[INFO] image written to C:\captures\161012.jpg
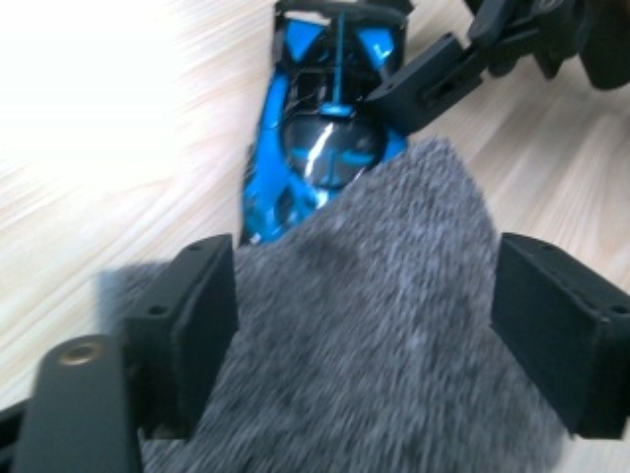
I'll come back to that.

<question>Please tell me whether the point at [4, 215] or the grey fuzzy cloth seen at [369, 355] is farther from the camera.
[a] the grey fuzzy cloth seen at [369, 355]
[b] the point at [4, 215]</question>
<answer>b</answer>
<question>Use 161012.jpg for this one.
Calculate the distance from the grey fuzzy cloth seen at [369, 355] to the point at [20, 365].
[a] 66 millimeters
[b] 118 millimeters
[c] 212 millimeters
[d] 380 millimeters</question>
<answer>b</answer>
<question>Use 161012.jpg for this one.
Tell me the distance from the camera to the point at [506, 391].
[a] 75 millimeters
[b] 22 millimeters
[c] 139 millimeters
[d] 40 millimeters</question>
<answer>c</answer>
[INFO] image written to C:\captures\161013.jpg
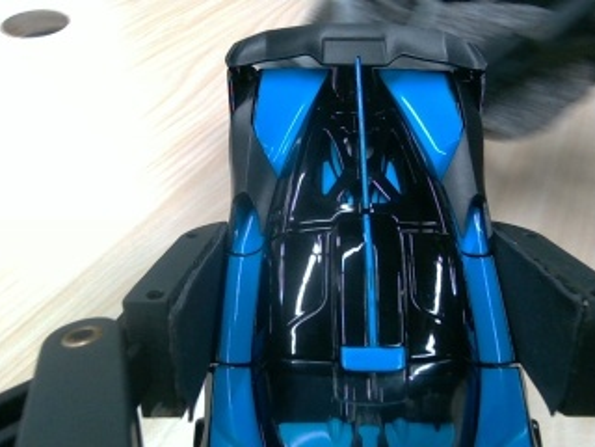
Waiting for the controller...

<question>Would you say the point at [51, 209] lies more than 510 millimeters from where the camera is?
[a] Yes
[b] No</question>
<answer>b</answer>
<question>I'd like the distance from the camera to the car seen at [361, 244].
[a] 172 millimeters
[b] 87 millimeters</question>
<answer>b</answer>
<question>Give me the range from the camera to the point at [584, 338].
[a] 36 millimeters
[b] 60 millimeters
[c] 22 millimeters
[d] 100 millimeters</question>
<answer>b</answer>
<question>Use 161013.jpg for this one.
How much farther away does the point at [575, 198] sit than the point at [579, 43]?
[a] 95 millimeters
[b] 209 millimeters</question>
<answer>a</answer>
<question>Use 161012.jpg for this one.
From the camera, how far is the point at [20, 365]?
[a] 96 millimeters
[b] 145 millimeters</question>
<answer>b</answer>
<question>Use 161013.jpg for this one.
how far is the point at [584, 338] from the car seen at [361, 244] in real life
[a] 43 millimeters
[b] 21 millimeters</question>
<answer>a</answer>
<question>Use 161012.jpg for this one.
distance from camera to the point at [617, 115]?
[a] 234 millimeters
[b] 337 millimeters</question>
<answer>a</answer>
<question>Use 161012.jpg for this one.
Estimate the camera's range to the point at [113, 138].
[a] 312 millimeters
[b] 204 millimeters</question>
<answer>b</answer>
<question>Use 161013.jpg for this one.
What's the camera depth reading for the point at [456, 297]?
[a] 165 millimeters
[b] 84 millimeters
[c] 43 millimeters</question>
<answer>b</answer>
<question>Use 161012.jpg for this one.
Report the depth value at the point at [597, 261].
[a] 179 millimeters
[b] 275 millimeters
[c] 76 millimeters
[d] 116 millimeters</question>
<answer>a</answer>
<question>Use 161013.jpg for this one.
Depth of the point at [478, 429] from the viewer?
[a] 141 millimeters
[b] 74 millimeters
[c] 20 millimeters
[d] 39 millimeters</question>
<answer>b</answer>
